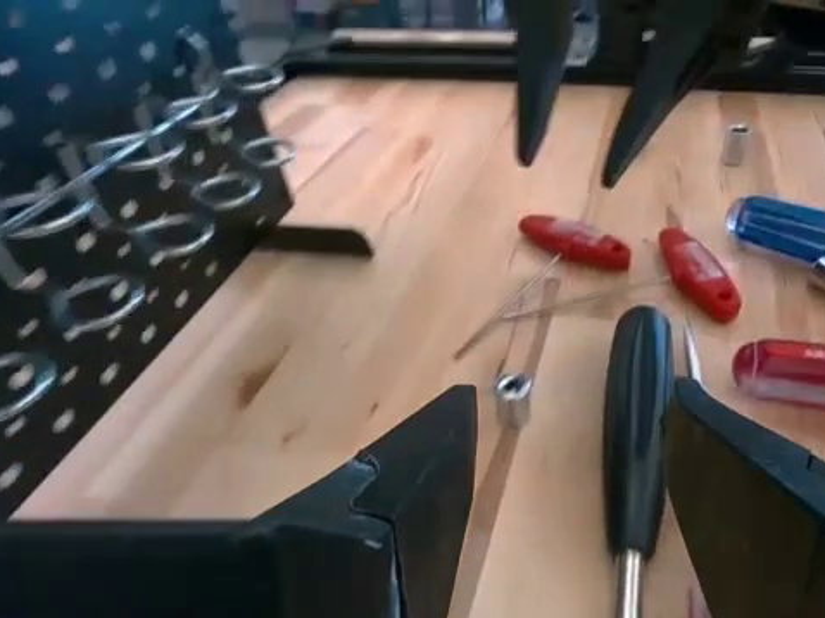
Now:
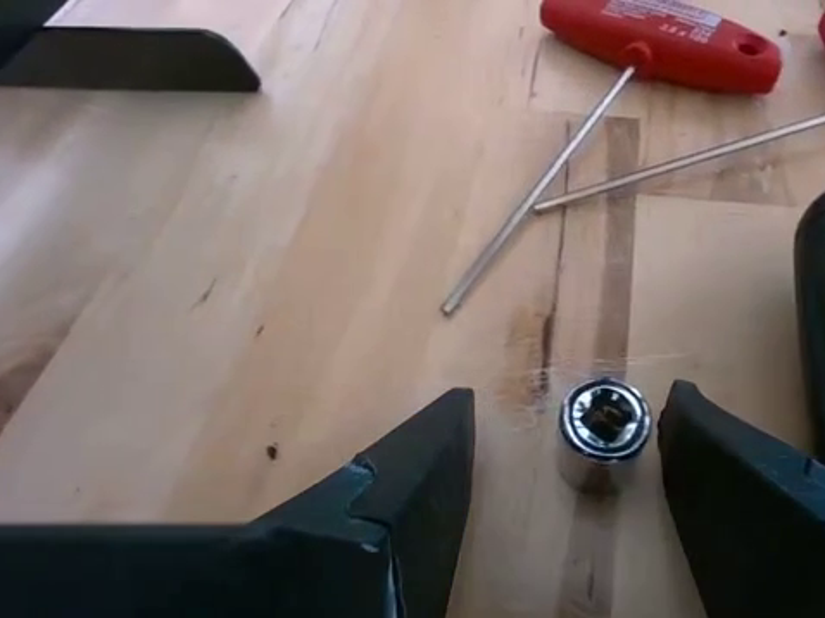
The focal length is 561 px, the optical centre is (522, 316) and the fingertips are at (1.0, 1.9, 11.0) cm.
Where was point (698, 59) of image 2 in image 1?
[590, 253]
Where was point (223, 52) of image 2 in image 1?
[359, 240]
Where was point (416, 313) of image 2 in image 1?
[442, 357]
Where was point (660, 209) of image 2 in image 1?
[562, 321]
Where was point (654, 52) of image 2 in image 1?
[570, 248]
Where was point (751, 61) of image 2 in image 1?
[616, 255]
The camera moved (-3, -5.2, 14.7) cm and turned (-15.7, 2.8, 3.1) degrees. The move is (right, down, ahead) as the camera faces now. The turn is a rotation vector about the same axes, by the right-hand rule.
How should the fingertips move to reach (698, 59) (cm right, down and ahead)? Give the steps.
Same point in image 1: (590, 253)
Lens distortion: small
With the camera's turn undone = (590, 253) rotated by (15.7, -2.8, -3.1) degrees = (558, 86)
Shift in x = 558 - 698 = -140 px
Pixels from centre = 558 - 522 = 36 px
Depth = (focal length * move right - pixels from centre * move ahead) / shift = (561 * (-3) - 36 * 14.7) / (-140) = (-1683 - 529.2) / (-140) = -2212.2 / (-140) = 15.8 cm
Right of the camera = (x - centre x) * depth / focal length = (698 - 522) * 15.8 / 561 = 5.0 cm
Down from the camera = (y - centre y) * depth / focal length = (59 - 316) * 15.8 / 561 = -7.2 cm
Offset = (right, down, depth) - fingertips = (5.0, -7.2, 15.8) - (1.0, 1.9, 11.0) = (4.0, -9.1, 4.8) cm
Between the fingers? no
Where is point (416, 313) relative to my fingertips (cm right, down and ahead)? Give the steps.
Same point in image 1: (442, 357)
Lens distortion: small
With the camera's turn undone = (442, 357) rotated by (15.7, -2.8, -3.1) degrees = (410, 207)
Shift in y = 207 - 313 = -106 px
Pixels from centre = 207 - 316 = -109 px
Depth = (focal length * move down - pixels from centre * move ahead) / shift = (561 * (-5.2) - (-109) * 14.7) / (-106) = (-2917.2 - (-1602.3)) / (-106) = -1314.9 / (-106) = 12.4 cm
Right of the camera = (x - centre x) * depth / focal length = (416 - 522) * 12.4 / 561 = -2.3 cm
Down from the camera = (y - centre y) * depth / focal length = (313 - 316) * 12.4 / 561 = -0.1 cm
Offset = (right, down, depth) - fingertips = (-2.3, -0.1, 12.4) - (1.0, 1.9, 11.0) = (-3.3, -2.0, 1.4) cm
Between the fingers? no
